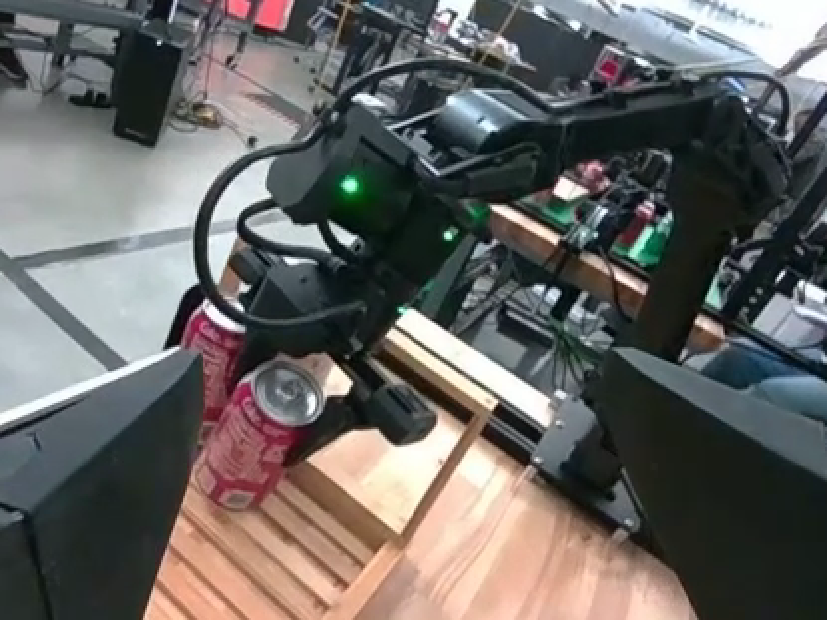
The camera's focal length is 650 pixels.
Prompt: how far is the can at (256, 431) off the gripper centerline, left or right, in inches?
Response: 3.2 to the left

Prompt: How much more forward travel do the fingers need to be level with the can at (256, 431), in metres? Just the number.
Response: 0.305

